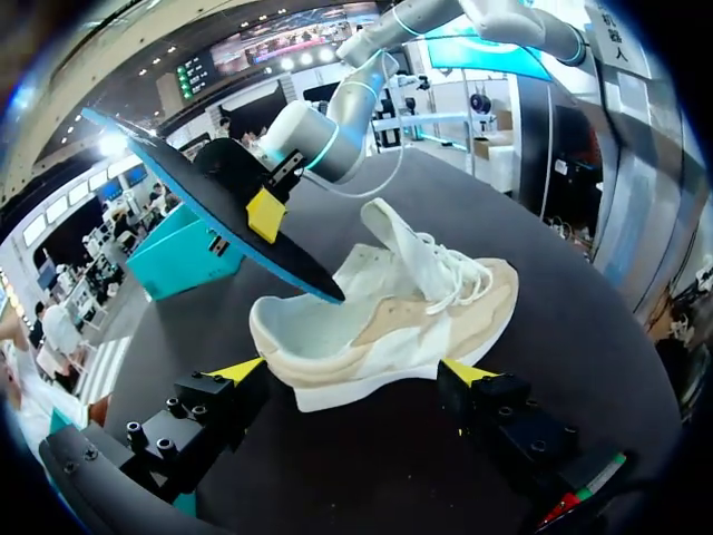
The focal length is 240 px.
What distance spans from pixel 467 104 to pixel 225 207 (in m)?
1.58

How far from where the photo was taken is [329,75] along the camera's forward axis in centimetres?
473.6

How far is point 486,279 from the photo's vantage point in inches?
7.70

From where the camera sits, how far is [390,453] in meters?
0.17

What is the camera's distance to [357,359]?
17.1 cm

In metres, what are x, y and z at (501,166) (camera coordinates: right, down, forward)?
(1.248, -0.901, 1.558)

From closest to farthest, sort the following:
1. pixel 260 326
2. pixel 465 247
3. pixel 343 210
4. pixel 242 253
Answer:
pixel 260 326 → pixel 465 247 → pixel 242 253 → pixel 343 210

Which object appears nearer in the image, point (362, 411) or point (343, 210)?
point (362, 411)

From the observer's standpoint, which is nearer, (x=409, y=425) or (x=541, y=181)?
(x=409, y=425)

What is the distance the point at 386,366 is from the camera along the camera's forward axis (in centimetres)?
19.1

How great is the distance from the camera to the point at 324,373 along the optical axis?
18.0 cm

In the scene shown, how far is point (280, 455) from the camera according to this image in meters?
0.18

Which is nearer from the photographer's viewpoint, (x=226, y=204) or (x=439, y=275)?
(x=226, y=204)

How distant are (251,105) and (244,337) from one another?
7.09m

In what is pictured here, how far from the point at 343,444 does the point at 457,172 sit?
28.52 inches

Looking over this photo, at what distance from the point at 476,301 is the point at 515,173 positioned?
206.3 centimetres

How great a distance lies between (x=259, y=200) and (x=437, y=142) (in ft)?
16.68

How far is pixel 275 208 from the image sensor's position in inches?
6.36

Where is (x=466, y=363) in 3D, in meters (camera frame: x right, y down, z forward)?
(0.111, 0.090, 0.202)

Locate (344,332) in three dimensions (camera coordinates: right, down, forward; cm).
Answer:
(-0.8, 5.1, 20.0)

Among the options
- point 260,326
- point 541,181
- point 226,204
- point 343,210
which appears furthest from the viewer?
point 541,181

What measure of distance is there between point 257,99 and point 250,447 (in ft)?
23.75

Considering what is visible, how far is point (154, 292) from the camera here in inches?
17.55
